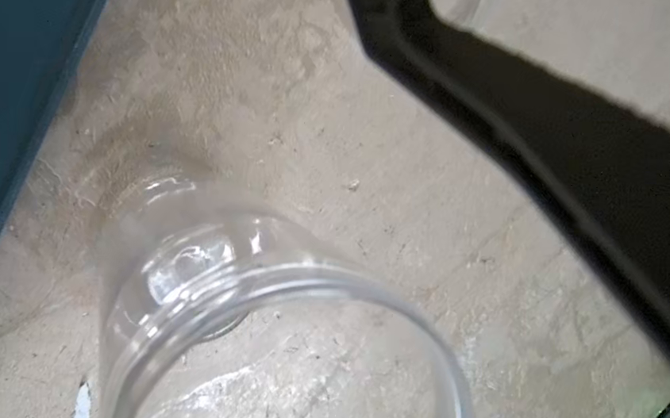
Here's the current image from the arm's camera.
Operator: Does the camera see the jar at pixel <283, 403> from a shorter distance than point <25, 108>? Yes or no?
Robot: No.
Operator: Is point <146, 8> more than 0.24 m from where the picture was taken? Yes or no?
Robot: No.
Operator: What is the depth separation between point <67, 132> and point <610, 0>, the farther of the two? Answer in metres.
Robot: 0.072
Operator: Can you tell how far point <509, 331> is from the camera? Answer in metres.
Robot: 0.243
Operator: If I'm looking through this camera, how far away is point <290, 350>? Answer in metres.
Robot: 0.208
Operator: Point <290, 350> to the jar at pixel <283, 403>, how far? Answer in metres.
Robot: 0.020
